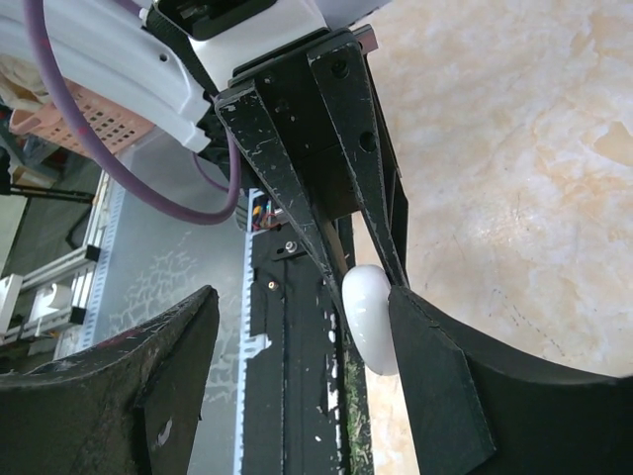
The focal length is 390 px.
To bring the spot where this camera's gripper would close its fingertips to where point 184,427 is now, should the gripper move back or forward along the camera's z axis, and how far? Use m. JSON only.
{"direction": "back", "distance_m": 0.044}

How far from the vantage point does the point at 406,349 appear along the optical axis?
0.12m

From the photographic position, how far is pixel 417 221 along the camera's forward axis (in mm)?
384

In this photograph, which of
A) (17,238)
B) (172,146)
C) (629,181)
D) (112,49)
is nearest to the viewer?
(629,181)

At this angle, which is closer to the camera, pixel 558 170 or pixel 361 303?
pixel 361 303

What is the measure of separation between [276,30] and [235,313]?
36.4 cm

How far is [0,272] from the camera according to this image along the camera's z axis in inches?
115.58

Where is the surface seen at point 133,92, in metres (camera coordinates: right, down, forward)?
(-0.166, -0.134, 0.348)

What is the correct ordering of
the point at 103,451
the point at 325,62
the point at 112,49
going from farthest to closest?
1. the point at 112,49
2. the point at 325,62
3. the point at 103,451

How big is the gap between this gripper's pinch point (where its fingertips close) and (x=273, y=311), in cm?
30.3

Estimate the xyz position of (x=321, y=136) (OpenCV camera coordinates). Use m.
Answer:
(0.003, -0.052, 0.194)

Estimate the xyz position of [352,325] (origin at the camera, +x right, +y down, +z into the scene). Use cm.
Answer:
(1.5, 3.6, 16.5)

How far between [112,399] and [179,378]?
0.04 meters

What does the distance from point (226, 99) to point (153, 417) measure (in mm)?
130

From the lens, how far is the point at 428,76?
44.1 centimetres

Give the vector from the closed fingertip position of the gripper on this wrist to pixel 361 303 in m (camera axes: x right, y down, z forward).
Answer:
(0.022, 0.006, 0.011)

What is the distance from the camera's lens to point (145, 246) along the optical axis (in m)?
0.66

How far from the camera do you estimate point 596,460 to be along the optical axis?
4.8cm

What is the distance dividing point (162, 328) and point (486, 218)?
0.32 metres

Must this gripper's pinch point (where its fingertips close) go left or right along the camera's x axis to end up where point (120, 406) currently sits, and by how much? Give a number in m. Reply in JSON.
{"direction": "left", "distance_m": 0.032}

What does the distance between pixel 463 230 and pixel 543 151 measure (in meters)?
0.10

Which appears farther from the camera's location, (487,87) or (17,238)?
(17,238)

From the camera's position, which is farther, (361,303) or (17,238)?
(17,238)

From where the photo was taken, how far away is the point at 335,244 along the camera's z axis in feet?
0.65

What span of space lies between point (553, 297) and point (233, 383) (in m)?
0.33

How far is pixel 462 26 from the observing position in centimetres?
43.8

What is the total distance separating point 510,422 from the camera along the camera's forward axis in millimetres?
61
